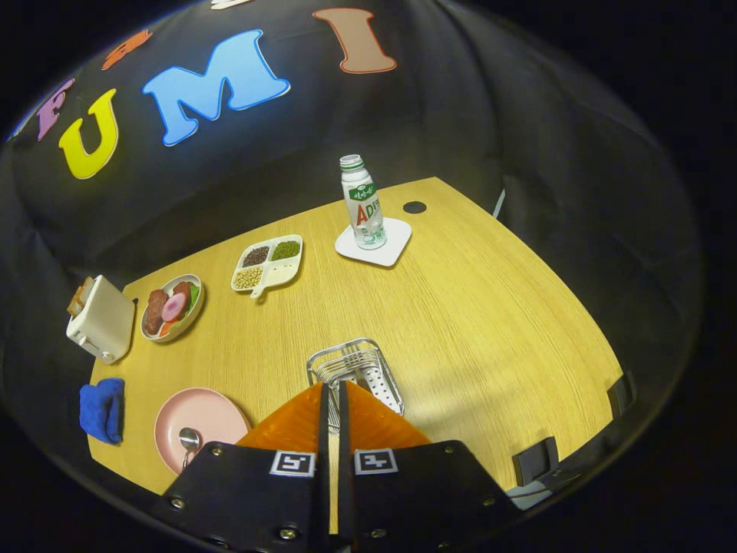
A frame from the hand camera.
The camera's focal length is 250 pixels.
So is the spot at pixel (142, 407) further from the camera than 200 mm, would you say? yes
What distance is the spot at pixel (242, 306) from the camera at? 431 mm
What is the distance between the camera and the spot at pixel (434, 329)? 336 mm
